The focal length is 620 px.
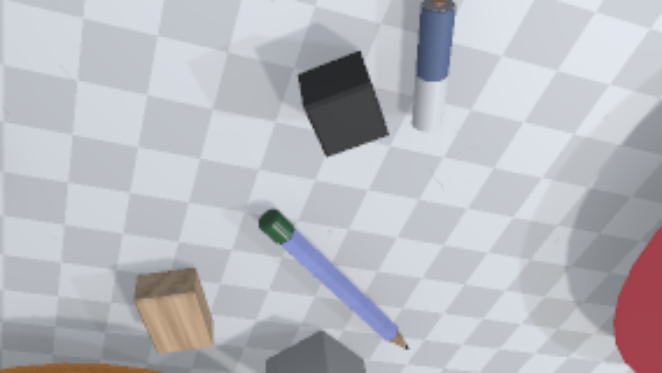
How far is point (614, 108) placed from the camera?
23.0 centimetres

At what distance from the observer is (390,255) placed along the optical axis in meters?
0.27

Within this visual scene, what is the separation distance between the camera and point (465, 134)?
0.23 metres

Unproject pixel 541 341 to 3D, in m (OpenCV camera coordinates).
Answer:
(0.110, 0.081, 0.327)

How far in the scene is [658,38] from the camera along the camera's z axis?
0.699 ft

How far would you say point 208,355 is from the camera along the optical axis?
30.0 centimetres

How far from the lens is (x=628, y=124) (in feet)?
0.78

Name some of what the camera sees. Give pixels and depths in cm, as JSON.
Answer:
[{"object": "pencil", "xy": [327, 273], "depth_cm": 25.7}, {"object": "battery", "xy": [432, 64], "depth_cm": 19.6}, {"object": "block", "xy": [341, 103], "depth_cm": 18.8}]

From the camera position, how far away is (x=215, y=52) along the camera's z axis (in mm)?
195

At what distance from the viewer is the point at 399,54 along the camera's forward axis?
20.4 cm
